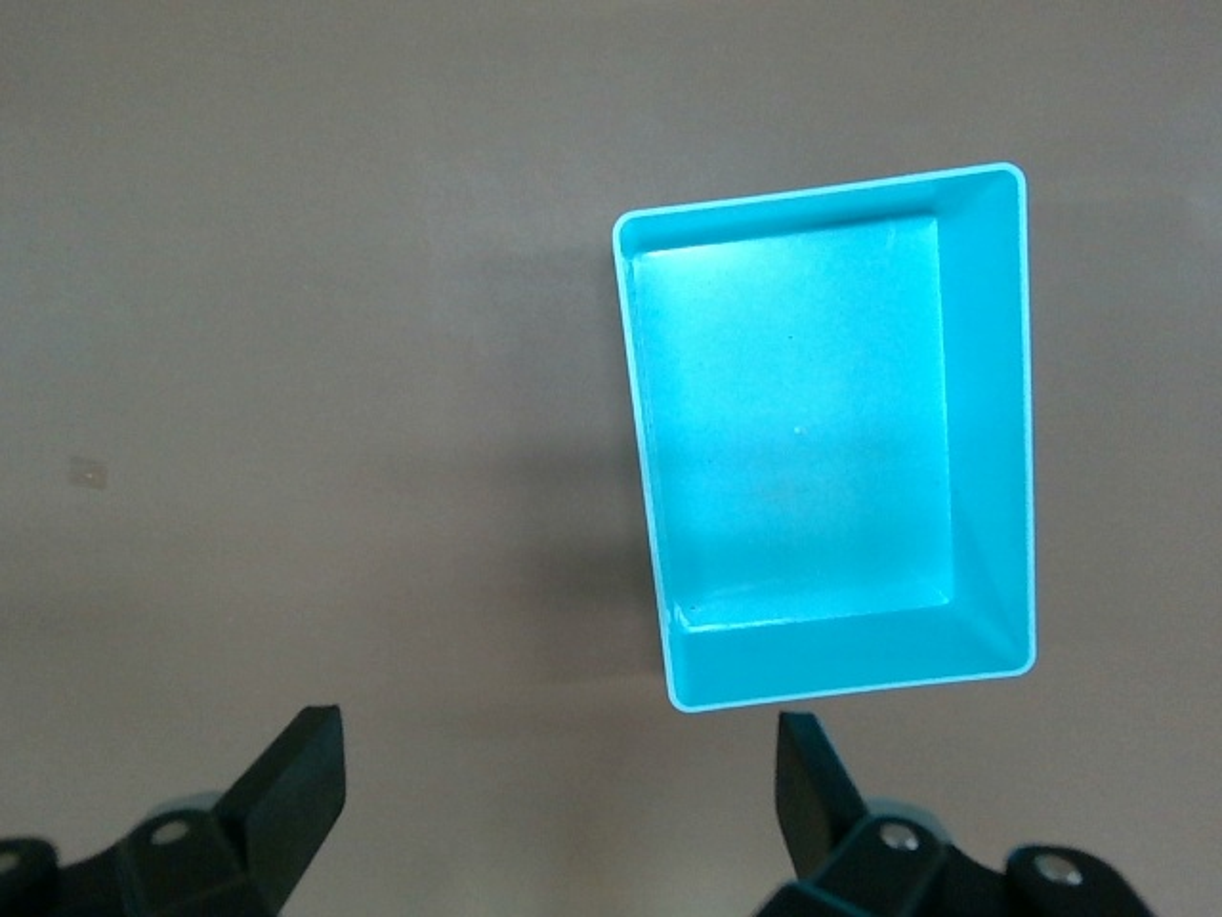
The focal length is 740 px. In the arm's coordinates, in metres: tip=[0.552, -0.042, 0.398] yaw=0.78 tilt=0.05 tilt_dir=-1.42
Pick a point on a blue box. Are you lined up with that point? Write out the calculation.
Blue box: at (829, 342)
Going straight down, the gripper lands at: (610, 460)
Offset right in the picture ≈ 0.160 m
Offset up in the picture ≈ 0.085 m
Picture right, in the arm's axes = (cos(yaw), sin(yaw)) = (cos(0.78), sin(0.78)) = (0.711, 0.703)
Picture up, in the arm's axes = (-sin(yaw), cos(yaw)) = (-0.703, 0.711)
Move = offset right × picture right + offset up × picture up = 0.160 × (0.711, 0.703) + 0.085 × (-0.703, 0.711) = (0.054, 0.173) m
Target = tip + move = (0.552, -0.042) + (0.054, 0.173) = (0.606, 0.131) m
Distance to move = √(0.054² + 0.173²) = 0.181 m
Lined up (within 0.02 m)? 0.181 ≥ 0.02, so no
